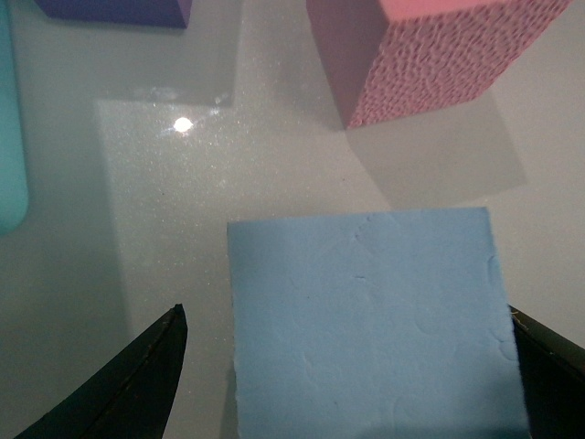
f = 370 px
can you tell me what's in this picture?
a pale blue block sits between two dark gripper fingers on a shiny light surface, with a pink block, part of a purple one and the edge of something teal nearby.
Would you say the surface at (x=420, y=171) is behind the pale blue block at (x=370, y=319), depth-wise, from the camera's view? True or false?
true
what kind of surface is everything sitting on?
a shiny, light grey surface
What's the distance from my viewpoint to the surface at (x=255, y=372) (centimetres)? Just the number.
7.0
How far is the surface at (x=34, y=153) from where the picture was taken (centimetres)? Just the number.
14.2
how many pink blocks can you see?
there's one pink block.
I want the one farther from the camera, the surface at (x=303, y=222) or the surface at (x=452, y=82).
surface at (x=452, y=82)
